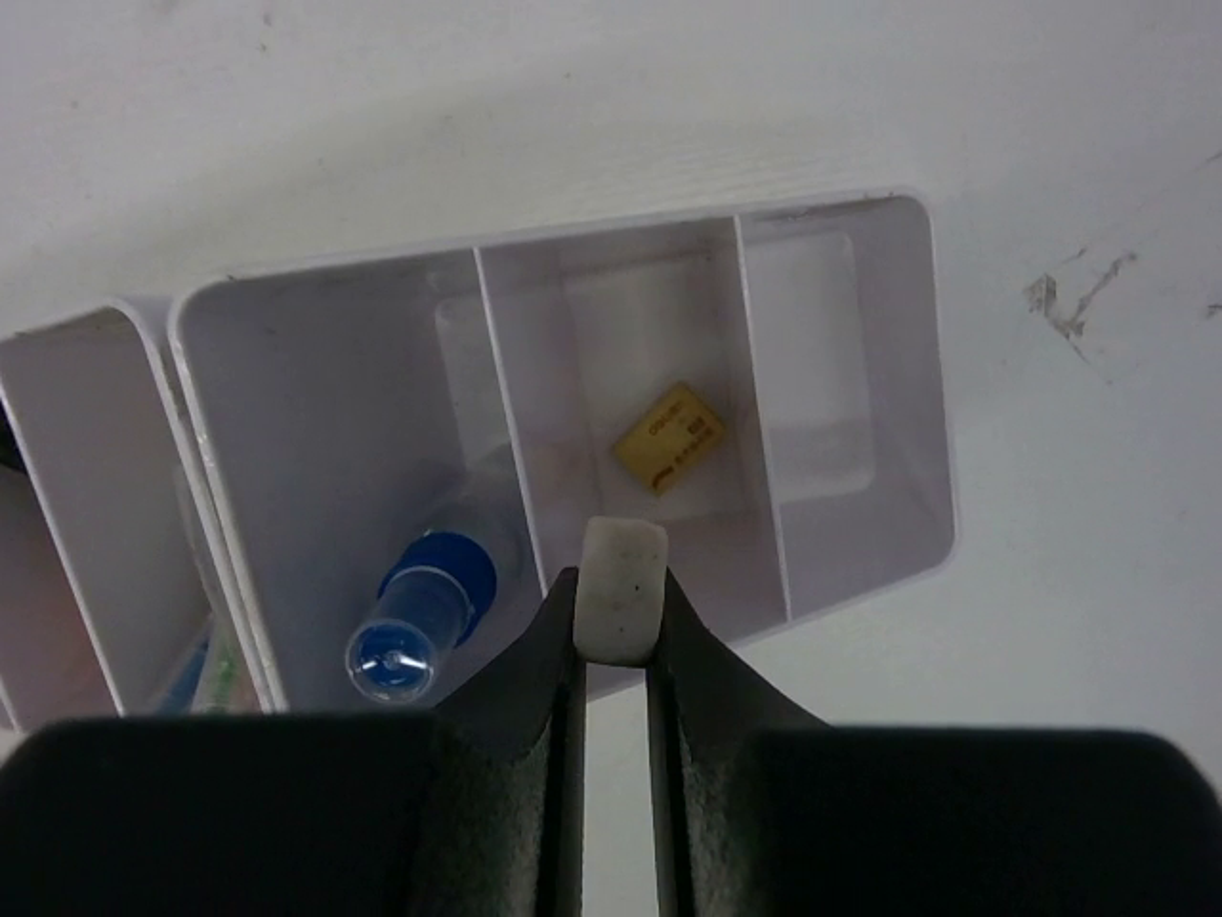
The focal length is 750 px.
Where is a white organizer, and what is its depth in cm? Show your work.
Location: (346, 421)
Opposite edges: (51, 520), (941, 406)
Apparent size = √((941 − 51)² + (520 − 406)²) = 897 px
Physical size ≈ 20.2 cm
Depth = focal length × physical size / apparent size = 750 × 20.2 / 897 = 16.9 cm
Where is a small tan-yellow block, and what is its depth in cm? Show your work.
Location: (676, 434)
Opposite edges: (634, 476), (706, 405)
Apparent size = √((706 − 634)² + (476 − 405)²) = 101 px
Physical size ≈ 3.3 cm
Depth = focal length × physical size / apparent size = 750 × 3.3 / 101 = 24.5 cm
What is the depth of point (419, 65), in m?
0.24
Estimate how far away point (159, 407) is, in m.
0.17
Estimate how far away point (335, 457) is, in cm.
15.3
